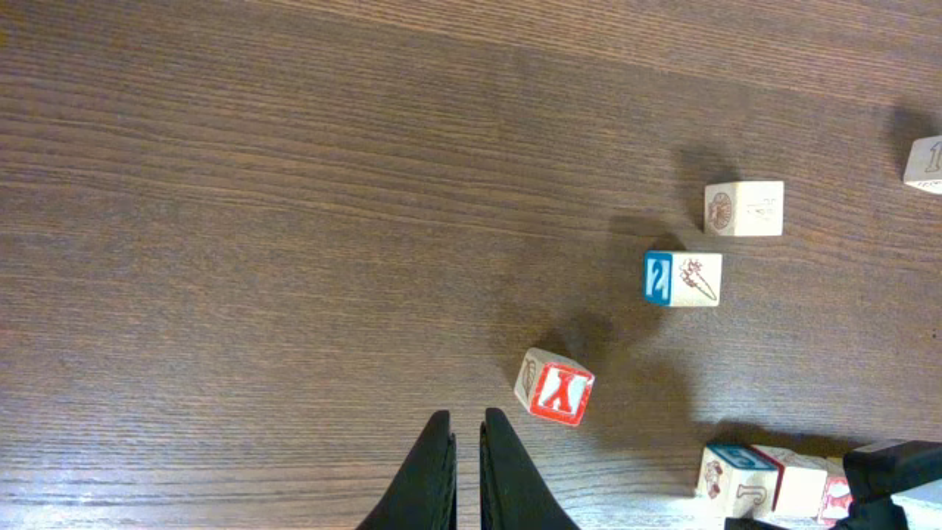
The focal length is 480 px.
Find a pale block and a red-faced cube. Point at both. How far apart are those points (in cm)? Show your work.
Pale block: at (744, 205), depth ≈ 26.6 cm
Red-faced cube: at (554, 382), depth ≈ 25.5 cm
Gap in the image plane ≈ 14.5 cm
Depth gap = 26.6 − 25.5 = 1.1 cm
Straight-line distance = √(gap in the image plane² + depth gap²) = √(14.5² + 1.1²) = 14.5 cm
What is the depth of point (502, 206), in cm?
27.5
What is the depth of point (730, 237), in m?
0.300
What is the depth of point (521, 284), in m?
0.280
